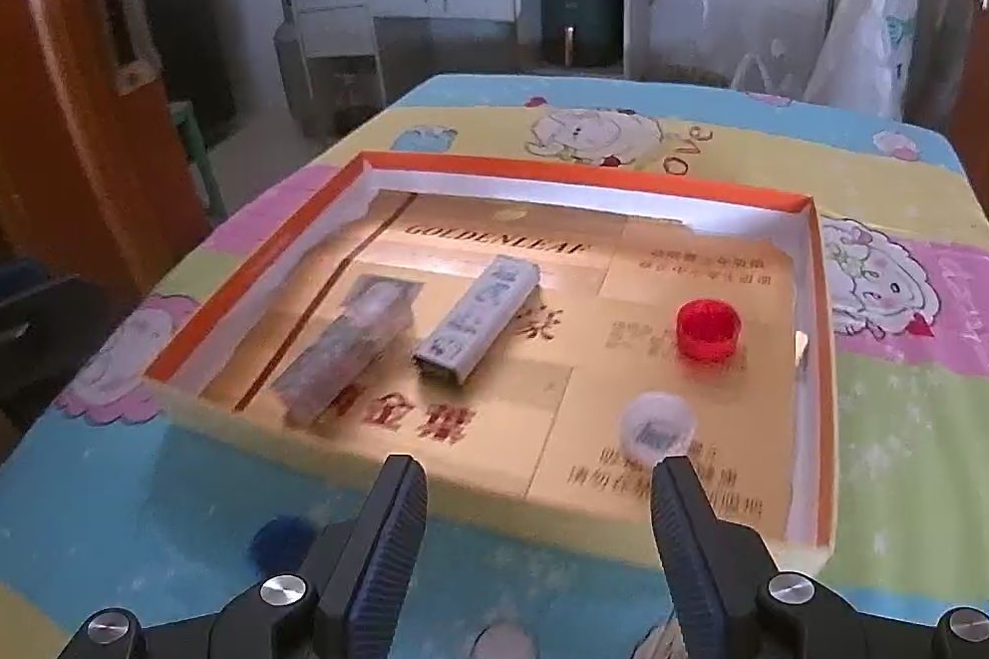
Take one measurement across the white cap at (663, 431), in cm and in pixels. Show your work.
Actual size ≈ 3.0 cm
Edges: (620, 431), (695, 431)
Size in pixels = 695 - 620 = 75 px
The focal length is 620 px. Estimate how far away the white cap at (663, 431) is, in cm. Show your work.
Depth = focal length * actual size / size in pixels = 620 * 3.0 / 75 = 24.8 cm
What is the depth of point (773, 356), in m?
0.273
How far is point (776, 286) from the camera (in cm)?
30.9
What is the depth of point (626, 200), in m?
0.365
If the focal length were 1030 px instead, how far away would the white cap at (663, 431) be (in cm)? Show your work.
Depth = focal length * actual size / size in pixels = 1030 * 3.0 / 75 = 41.2 cm
